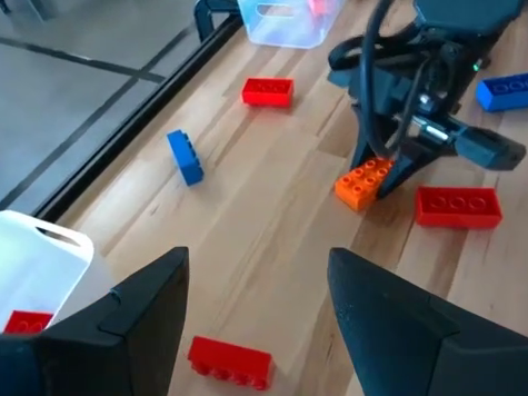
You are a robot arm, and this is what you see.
1. Suppose the image is mirrored across its vertical midline. Is the orange brick seen at (358, 184) then left or right of centre?
[A] right
[B] left
B
2. If the arm was aimed at the orange brick seen at (358, 184) but stopped at the red block seen at (240, 365), on which side of its target did it miss, left or right?
[A] right
[B] left
B
3. From the wrist camera's view, on which side of the gripper, left or right, could another object sit without sharing the blue block seen at (521, 90)'s side?
[A] left
[B] right
A
4. If every pixel's y is replaced by the image height minus y, which side of the blue block seen at (521, 90) does the red block seen at (240, 365) land on, left or right?
[A] left
[B] right
A
5. Were the photo printed and hung upside down on a wall, which of the red block seen at (240, 365) or the blue block seen at (521, 90) would be seen nearer the floor?
[A] the red block
[B] the blue block
B
